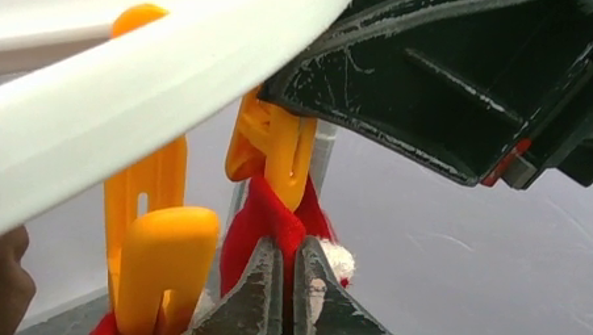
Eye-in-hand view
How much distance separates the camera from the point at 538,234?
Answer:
74.9 cm
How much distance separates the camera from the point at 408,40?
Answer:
14.4 cm
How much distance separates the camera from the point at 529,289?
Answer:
76.7 cm
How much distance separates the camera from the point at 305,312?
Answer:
9.4 cm
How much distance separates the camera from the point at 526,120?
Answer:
16.5 cm
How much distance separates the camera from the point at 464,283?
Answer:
81.3 cm
